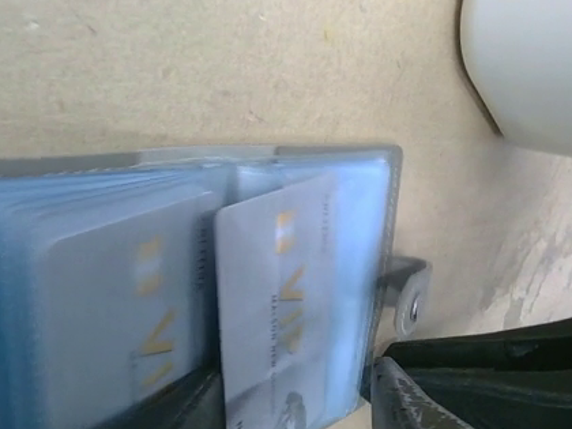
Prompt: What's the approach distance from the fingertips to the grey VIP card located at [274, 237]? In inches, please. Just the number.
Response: 0.8

